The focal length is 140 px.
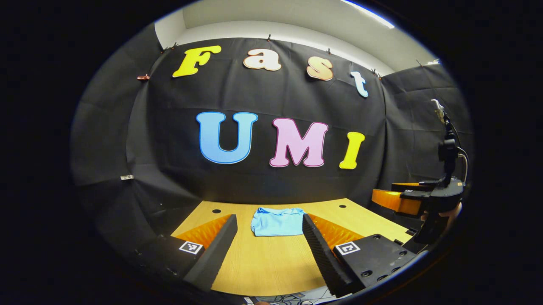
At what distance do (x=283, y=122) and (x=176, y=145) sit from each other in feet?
2.087

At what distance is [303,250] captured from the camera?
1.370 feet

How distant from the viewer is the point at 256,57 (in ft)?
2.198

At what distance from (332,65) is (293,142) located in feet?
2.460

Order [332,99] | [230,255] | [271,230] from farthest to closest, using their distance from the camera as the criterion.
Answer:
[332,99] → [271,230] → [230,255]

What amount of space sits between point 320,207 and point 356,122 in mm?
732

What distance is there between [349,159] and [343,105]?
439 millimetres

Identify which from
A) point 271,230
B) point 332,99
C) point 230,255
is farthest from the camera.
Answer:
point 332,99

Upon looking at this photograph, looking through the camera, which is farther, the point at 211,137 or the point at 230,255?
the point at 211,137

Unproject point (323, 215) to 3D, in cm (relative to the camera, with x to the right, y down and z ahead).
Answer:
(32.2, 41.7, 71.3)

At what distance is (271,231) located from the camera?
575mm

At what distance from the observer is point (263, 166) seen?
76.7cm

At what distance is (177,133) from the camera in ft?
2.096

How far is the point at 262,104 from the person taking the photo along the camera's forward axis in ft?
2.319

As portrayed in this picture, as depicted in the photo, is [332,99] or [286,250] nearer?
[286,250]

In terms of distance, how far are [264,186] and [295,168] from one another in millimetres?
223

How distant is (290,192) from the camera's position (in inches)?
33.01

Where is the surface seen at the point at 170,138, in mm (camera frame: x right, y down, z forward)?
(-587, -115, 634)

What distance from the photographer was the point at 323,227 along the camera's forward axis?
0.106m

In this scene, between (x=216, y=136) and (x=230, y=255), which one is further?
(x=216, y=136)

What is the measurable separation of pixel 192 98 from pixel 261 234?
90.6cm

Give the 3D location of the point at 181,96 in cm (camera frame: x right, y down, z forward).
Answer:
(-53.1, -40.1, 60.8)

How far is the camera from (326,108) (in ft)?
2.531
